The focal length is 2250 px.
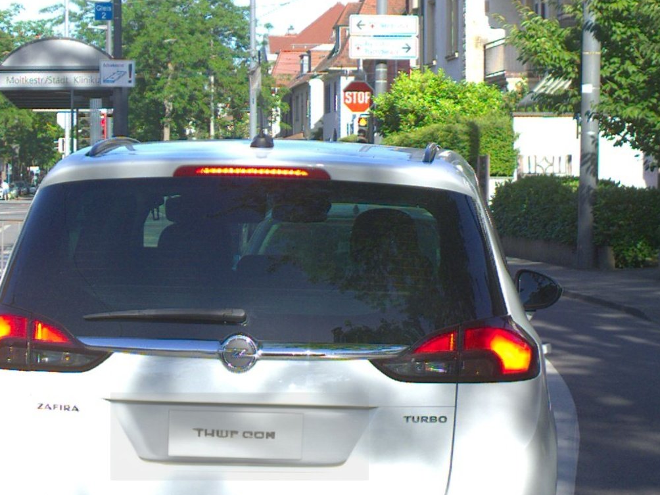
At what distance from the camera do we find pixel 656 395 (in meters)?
16.4

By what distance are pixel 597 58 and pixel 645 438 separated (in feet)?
70.9

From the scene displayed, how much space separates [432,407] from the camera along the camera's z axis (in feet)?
20.5

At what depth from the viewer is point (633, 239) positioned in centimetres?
3442

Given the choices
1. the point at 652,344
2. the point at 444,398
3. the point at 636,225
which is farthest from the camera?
the point at 636,225

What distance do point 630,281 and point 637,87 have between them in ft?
16.9

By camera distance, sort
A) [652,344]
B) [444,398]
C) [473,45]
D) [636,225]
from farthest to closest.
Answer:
1. [473,45]
2. [636,225]
3. [652,344]
4. [444,398]

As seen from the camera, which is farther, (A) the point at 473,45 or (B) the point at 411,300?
(A) the point at 473,45

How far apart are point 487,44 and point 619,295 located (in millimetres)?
39436

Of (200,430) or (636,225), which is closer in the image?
(200,430)

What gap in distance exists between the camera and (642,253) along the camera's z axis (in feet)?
113

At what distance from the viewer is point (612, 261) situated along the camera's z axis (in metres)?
34.8

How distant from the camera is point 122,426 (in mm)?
6254

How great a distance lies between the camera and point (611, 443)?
13.5 meters

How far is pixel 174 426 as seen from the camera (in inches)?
251

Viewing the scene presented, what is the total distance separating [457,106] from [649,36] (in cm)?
2284

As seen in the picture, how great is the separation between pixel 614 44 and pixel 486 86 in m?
25.0

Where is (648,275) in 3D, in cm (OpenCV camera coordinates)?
(453, 39, 3235)

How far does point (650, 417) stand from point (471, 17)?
184ft

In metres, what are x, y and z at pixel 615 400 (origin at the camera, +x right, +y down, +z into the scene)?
(1.99, 1.06, 15.89)

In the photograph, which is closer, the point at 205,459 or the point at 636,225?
the point at 205,459

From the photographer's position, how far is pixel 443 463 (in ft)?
20.6

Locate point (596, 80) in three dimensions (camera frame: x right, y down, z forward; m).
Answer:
(4.21, -2.62, 35.77)
